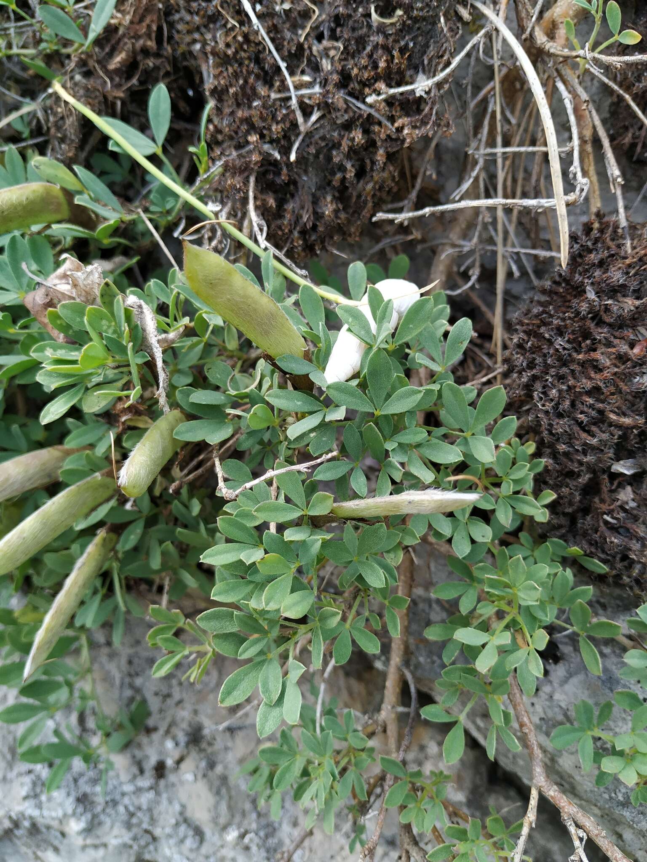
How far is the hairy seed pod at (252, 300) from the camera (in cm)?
11.1
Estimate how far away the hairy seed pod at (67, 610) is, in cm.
14.1
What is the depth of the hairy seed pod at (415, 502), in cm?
10.5
